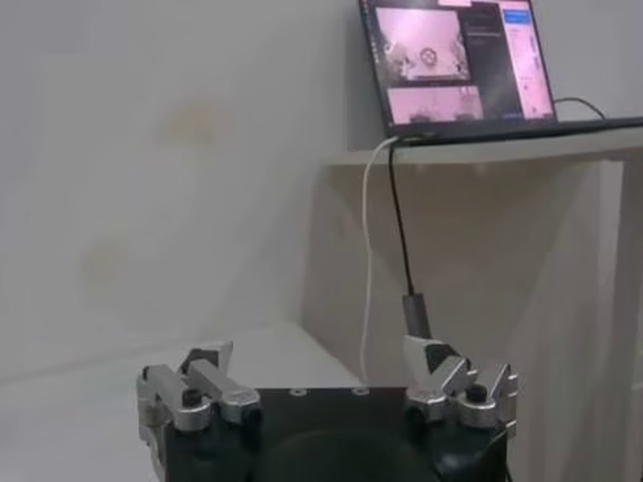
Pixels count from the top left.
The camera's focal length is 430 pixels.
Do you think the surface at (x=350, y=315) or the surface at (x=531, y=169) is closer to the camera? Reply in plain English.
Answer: The surface at (x=350, y=315) sits closer.
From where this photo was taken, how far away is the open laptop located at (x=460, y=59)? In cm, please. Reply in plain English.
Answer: Around 71.7 cm.
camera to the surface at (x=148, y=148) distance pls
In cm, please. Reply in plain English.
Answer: 59.1 cm from the camera.
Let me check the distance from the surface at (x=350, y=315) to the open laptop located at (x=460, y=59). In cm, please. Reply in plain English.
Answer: My estimate is 46.3 cm.
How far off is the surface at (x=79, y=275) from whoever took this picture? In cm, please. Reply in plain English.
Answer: 57.4 cm, roughly.
